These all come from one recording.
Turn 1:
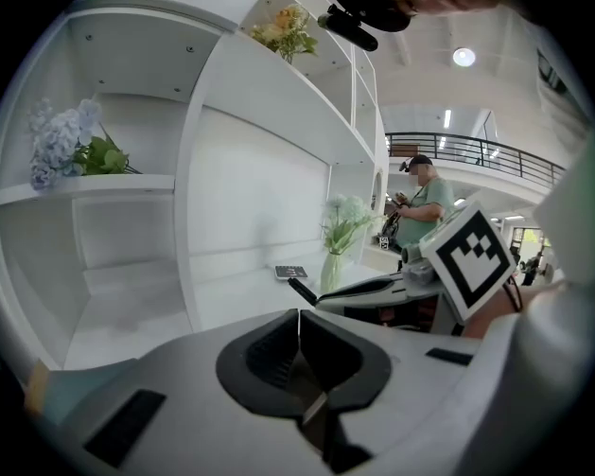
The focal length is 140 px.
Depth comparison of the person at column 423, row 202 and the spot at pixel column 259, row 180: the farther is the person at column 423, row 202.
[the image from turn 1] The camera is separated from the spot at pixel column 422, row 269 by 10.3 cm.
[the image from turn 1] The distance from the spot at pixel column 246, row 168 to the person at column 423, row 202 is 116.0 cm.
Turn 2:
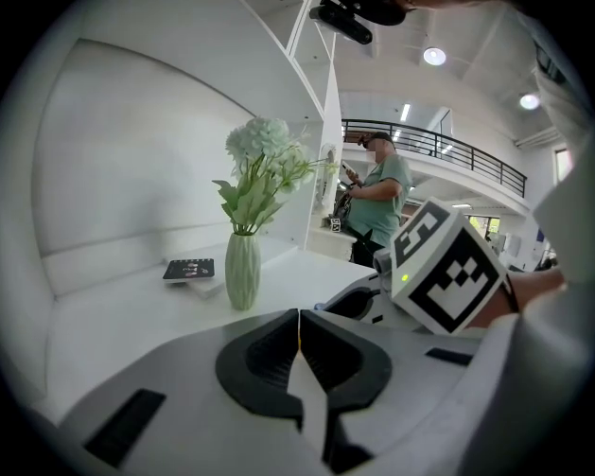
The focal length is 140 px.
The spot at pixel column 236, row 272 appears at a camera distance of 19.2 cm.
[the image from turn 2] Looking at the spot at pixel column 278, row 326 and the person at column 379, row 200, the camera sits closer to the spot at pixel column 278, row 326.
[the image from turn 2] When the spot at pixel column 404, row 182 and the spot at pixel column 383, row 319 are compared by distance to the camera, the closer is the spot at pixel column 383, row 319.
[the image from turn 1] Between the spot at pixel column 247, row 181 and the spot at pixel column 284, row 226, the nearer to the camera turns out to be the spot at pixel column 247, row 181.
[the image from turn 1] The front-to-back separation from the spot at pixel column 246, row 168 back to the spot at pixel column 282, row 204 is 14.8 cm.
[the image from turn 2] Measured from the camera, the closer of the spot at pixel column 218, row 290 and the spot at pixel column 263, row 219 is the spot at pixel column 263, row 219.
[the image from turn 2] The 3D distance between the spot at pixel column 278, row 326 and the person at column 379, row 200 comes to 100.4 cm.
